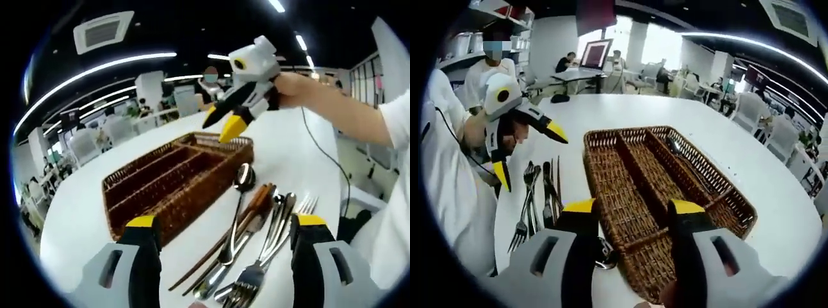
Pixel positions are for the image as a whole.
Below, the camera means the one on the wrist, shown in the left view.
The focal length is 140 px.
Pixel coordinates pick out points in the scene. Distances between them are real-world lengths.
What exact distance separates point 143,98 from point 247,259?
3.990 meters

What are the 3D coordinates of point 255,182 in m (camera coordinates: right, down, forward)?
(0.069, 0.047, 0.255)

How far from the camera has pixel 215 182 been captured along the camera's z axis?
0.755ft

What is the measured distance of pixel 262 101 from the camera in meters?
0.181

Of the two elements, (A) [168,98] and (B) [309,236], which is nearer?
(B) [309,236]

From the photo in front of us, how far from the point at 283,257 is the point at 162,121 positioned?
3.290 metres

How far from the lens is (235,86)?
24.8 centimetres

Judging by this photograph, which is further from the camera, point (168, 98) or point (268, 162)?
point (168, 98)

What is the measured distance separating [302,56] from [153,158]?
4.984 meters

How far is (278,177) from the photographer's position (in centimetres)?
25.4

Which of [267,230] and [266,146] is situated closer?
[267,230]

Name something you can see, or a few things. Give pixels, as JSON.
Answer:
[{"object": "white table", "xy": [77, 205]}]

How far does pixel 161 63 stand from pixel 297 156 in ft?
14.090

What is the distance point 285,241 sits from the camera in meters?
0.137

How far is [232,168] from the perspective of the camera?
0.862 feet

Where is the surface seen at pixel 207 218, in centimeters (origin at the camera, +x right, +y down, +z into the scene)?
(-2.0, 9.3, 19.6)

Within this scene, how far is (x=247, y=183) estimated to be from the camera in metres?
0.237

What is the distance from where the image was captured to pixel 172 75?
328.5 centimetres
